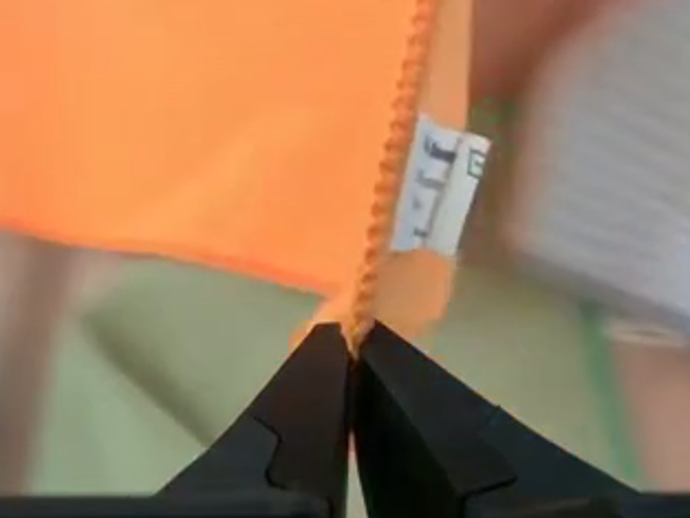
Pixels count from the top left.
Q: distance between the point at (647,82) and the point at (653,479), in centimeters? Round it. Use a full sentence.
Measured point to point, the point at (647,82) and the point at (653,479) are 12 centimeters apart.

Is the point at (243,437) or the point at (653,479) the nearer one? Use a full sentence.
Of the point at (243,437) and the point at (653,479), the camera is closer to the point at (243,437).

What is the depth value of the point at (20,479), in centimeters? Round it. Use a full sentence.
Relative to the camera, the point at (20,479) sits at a depth of 28 centimeters.

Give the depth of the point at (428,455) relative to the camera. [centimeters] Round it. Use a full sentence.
In this image, the depth of the point at (428,455) is roughly 7 centimeters.

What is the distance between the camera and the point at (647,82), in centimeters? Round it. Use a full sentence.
The distance from the camera to the point at (647,82) comes out to 22 centimeters.

